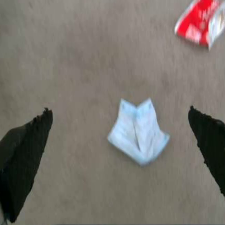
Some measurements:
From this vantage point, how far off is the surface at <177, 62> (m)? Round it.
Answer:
Approximately 0.48 metres.
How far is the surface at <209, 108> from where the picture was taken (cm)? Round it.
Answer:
45 centimetres.
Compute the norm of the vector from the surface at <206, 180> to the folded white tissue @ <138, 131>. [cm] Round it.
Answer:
Looks like 18 centimetres.
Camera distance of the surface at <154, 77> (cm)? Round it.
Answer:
Looks like 45 centimetres.
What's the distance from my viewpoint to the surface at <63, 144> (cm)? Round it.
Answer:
About 37 centimetres.
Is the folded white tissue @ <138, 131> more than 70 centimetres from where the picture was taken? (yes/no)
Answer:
No
